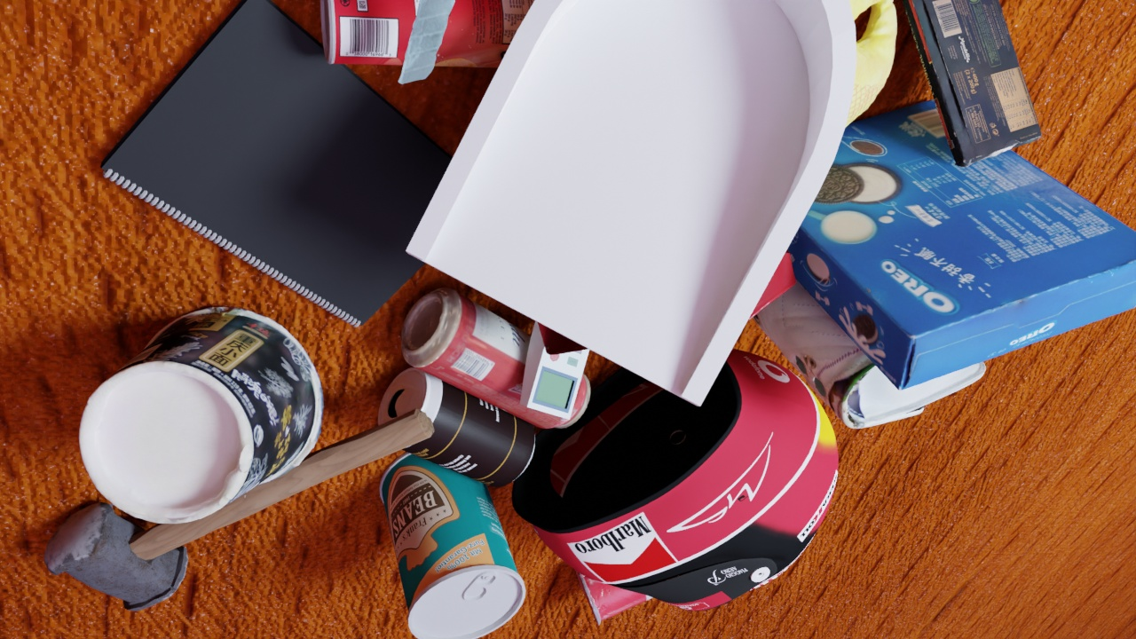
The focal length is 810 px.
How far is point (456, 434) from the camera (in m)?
0.663
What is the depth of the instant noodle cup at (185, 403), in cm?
54.5
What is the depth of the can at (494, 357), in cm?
67.2
